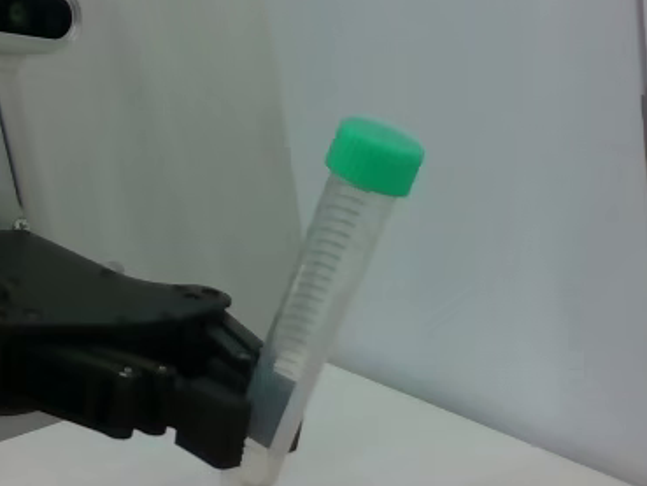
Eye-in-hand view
Query: How much distance lies between point <274, 23> and point <488, 139>, point to point? (Unit: millimetres)
Result: 240mm
Query: Find the distance between point <274, 23> and the camera. (Unit: millimetres)
Result: 835mm
Query: Does point <514, 350> or point <177, 185> sit farther from the camera?
Result: point <177, 185>
Query: Depth of point <500, 171> from the viewer? (Unit: millimetres)
Result: 671mm
Query: I'd like to know which is nearer the camera: point <253, 316> or point <488, 139>.
Result: point <488, 139>
